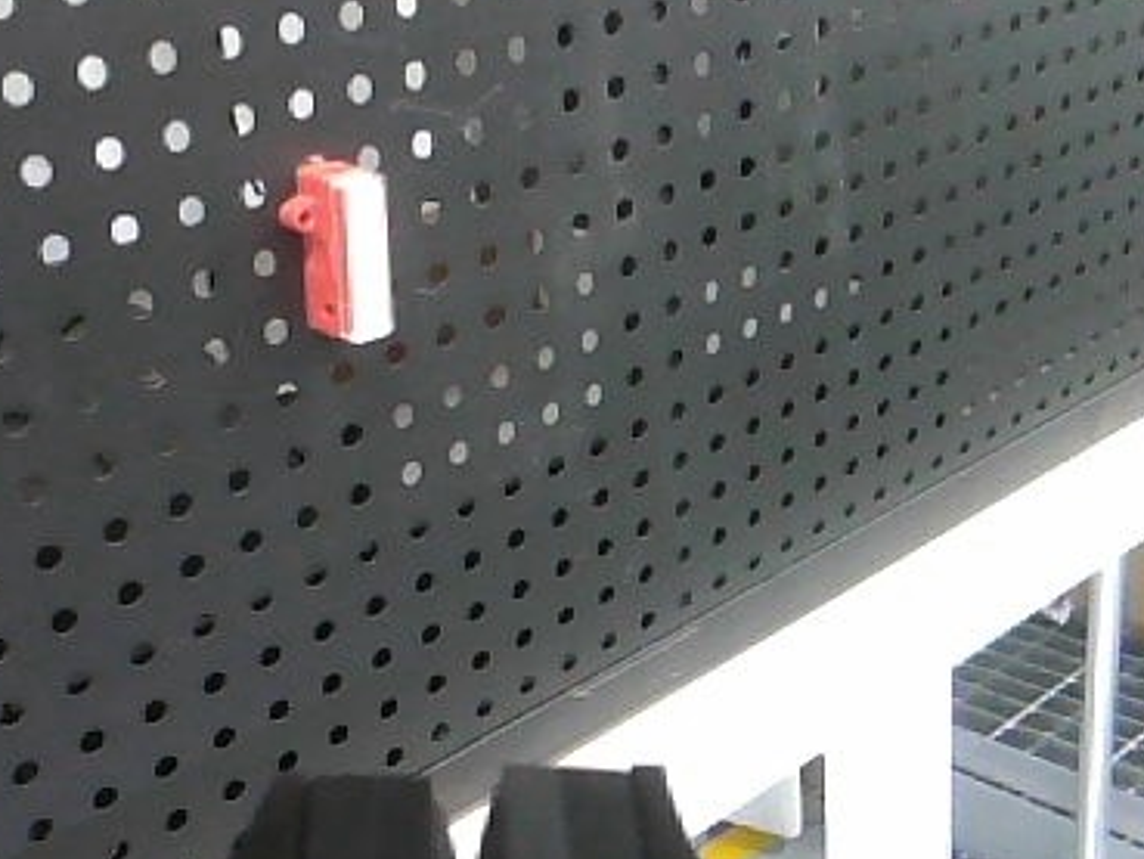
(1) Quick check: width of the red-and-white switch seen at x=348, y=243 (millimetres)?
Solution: 19 millimeters wide.
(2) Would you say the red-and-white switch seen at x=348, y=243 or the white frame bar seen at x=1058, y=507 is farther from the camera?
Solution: That's the white frame bar.
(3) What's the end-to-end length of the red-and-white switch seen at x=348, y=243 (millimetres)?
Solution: My estimate is 39 millimeters.
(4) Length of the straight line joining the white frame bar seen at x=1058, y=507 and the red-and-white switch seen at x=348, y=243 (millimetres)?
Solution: About 344 millimeters, straight-line.
